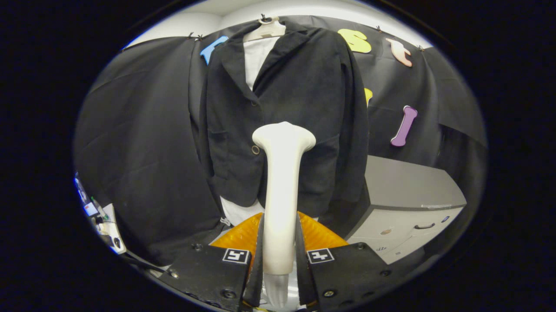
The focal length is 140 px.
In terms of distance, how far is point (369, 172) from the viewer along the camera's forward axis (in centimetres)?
35.9

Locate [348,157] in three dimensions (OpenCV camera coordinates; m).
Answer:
(0.156, 0.000, 0.302)

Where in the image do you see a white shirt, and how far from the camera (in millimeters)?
[257, 56], 249 millimeters

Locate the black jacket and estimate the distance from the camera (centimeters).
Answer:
(286, 117), 27.0 centimeters

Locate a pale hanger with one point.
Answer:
(266, 29)

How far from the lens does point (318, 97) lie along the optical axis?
0.247 m

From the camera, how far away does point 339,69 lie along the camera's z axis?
0.224m

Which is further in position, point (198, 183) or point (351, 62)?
point (198, 183)

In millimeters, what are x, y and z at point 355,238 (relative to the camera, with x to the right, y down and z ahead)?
(211, 265, 291)

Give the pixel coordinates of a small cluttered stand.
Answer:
[102, 221]

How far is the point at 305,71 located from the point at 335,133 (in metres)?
0.164

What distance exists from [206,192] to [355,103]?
1280mm

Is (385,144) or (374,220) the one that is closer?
(374,220)

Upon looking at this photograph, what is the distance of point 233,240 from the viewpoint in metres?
0.082

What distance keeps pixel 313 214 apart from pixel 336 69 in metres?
0.388

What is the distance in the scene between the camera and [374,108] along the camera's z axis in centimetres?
57.0

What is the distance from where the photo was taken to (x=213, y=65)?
27.7 cm

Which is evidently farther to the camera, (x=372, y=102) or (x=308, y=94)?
(x=372, y=102)

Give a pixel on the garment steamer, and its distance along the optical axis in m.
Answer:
(281,194), 0.126 m

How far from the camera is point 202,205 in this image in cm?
106.1

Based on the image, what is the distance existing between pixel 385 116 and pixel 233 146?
0.750 metres

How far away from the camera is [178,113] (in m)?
0.710

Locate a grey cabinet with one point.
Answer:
(408, 203)
